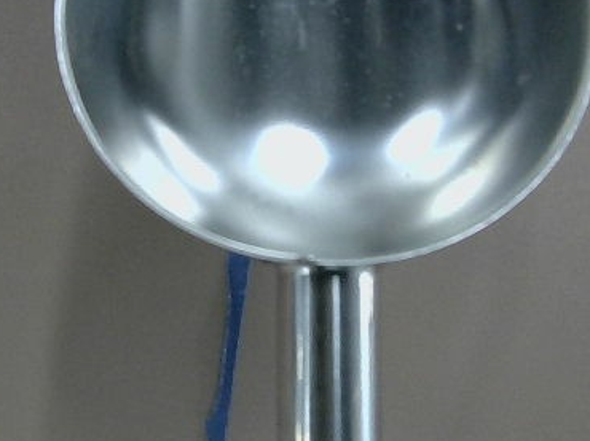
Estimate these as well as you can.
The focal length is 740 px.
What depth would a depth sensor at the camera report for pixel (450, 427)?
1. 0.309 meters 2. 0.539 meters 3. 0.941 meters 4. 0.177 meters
1
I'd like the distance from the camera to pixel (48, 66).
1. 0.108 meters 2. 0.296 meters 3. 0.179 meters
2
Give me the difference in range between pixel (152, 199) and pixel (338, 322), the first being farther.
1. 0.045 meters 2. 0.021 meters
2
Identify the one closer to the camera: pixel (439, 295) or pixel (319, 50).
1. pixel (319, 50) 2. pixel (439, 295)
1
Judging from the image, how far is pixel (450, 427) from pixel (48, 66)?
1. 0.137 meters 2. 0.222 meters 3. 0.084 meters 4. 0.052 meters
2
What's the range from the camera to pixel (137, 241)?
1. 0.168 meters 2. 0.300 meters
2
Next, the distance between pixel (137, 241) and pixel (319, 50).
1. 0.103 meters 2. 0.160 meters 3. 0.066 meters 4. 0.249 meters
2
